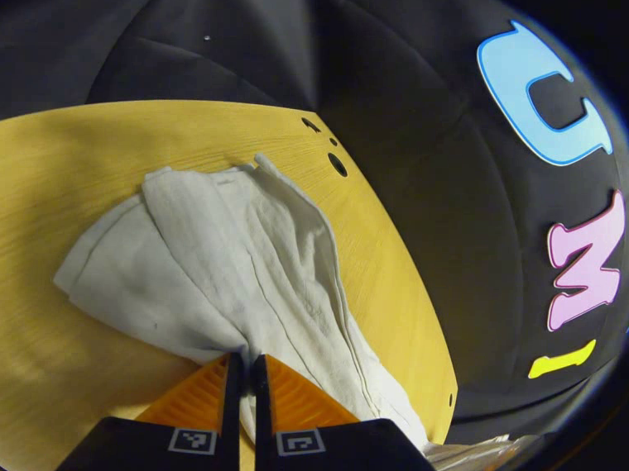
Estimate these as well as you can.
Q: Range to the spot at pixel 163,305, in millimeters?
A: 109
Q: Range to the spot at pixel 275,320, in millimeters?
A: 164
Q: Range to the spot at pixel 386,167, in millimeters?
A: 568
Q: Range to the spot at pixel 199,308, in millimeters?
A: 120
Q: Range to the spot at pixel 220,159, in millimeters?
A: 224
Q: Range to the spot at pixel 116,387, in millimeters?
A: 80
